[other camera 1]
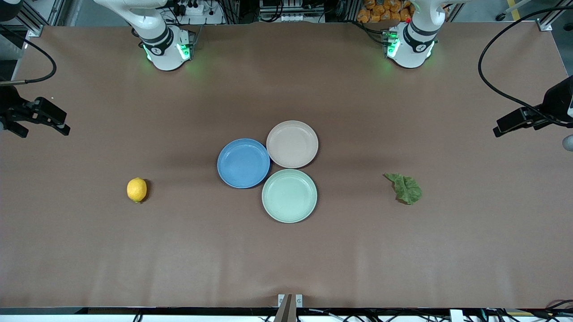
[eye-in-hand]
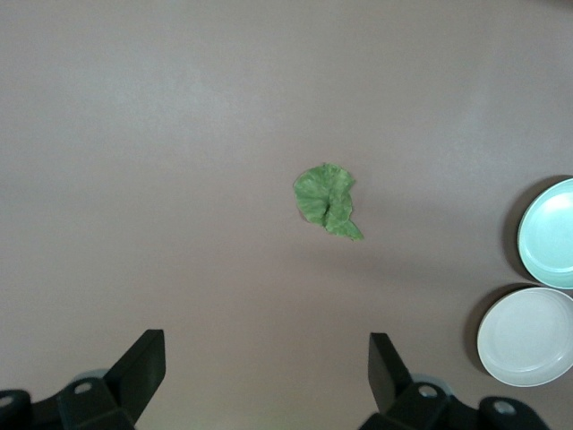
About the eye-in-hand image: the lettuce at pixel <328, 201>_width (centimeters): 9.2
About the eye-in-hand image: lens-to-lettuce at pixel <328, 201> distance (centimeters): 59.4
